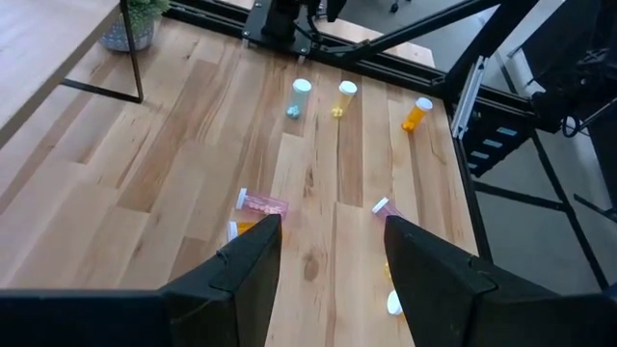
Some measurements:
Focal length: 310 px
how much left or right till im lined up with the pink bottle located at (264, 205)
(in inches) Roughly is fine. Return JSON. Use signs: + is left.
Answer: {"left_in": 3}
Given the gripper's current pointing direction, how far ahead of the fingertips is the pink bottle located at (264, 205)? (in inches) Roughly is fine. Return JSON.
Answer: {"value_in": 11}
